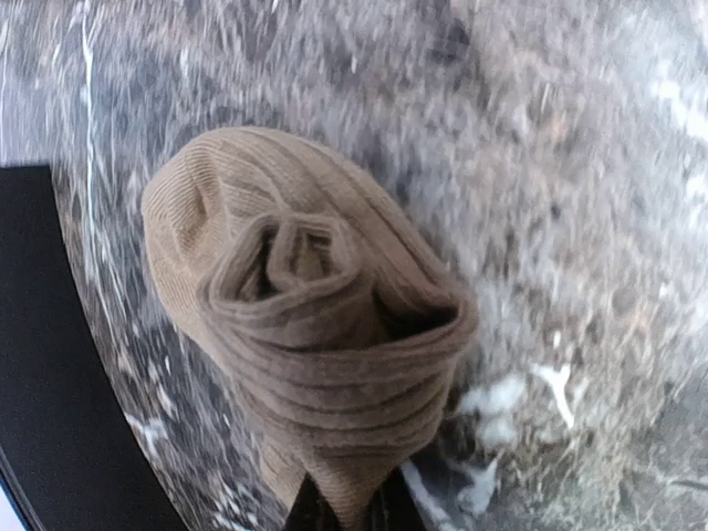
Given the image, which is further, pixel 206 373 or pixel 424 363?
pixel 206 373

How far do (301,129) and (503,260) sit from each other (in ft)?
0.185

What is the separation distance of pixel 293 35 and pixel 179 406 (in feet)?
0.468

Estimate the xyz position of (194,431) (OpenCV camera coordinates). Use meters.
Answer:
(-0.063, 0.069, 0.141)

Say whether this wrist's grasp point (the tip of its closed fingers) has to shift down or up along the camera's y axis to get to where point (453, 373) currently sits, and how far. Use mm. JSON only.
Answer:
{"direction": "up", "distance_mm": 31}

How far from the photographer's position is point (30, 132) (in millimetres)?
203

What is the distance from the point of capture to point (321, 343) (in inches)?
2.77

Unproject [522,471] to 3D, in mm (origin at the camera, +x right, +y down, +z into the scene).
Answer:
(43, 50, 76)

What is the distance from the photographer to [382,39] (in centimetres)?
7.5

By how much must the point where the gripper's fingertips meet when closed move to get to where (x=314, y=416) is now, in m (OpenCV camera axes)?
(-0.008, -0.024, -0.021)

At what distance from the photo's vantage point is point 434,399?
0.077m

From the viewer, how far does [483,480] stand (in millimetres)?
81

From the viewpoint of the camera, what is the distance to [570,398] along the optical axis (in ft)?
0.224

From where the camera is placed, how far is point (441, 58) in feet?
0.227

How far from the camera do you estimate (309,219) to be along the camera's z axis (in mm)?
76

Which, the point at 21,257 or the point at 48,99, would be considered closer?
the point at 21,257

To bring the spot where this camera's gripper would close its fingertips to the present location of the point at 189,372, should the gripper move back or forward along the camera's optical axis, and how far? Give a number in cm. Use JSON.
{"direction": "forward", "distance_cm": 4.0}

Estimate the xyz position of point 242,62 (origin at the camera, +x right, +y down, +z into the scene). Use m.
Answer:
(-0.029, -0.058, 0.094)

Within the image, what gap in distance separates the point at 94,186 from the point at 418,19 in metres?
0.157

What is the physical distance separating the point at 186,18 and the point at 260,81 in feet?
0.159

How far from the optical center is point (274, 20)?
8.7cm

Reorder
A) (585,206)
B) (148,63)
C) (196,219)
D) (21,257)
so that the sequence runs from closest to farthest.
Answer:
(585,206) < (196,219) < (148,63) < (21,257)

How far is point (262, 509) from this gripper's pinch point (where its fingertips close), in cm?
6.8

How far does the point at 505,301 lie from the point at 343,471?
0.159 feet

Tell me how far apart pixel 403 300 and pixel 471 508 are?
0.064 meters

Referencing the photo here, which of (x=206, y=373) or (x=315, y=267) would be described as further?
(x=206, y=373)

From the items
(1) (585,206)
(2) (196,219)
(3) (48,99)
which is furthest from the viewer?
(3) (48,99)
